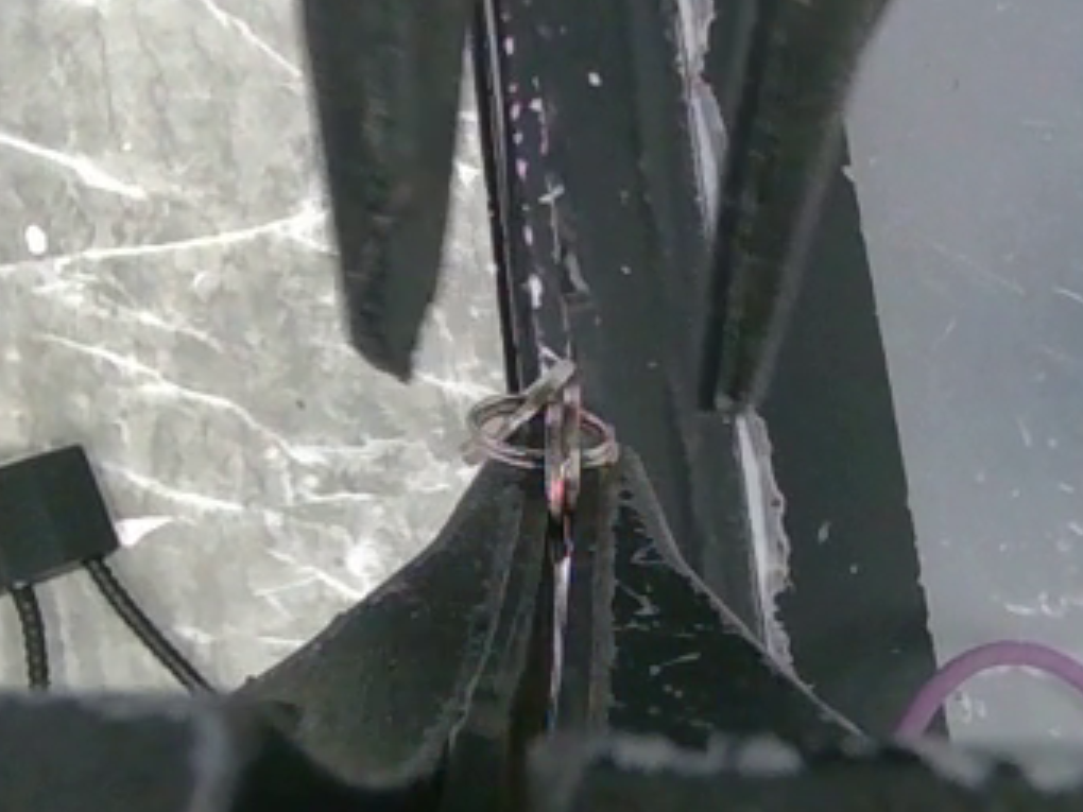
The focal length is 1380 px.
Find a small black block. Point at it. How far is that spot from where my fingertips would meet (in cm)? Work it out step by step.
Where the fingertips would meet: at (580, 473), depth ~ 14.9 cm
Small black block: at (36, 517), depth ~ 35.8 cm
Forward = object depth - fingertip depth = 35.8 - 14.9 = 20.9 cm
Right of the fingertips ~ -15.1 cm
Down from the fingertips ~ 3.6 cm
Total distance = sqrt(forward**2 + right**2 + down**2) = sqrt(20.9**2 + (-15.1)**2 + 3.6**2) = 26.0 cm
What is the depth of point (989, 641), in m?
0.447
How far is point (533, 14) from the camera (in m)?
0.457
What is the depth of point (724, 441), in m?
0.439
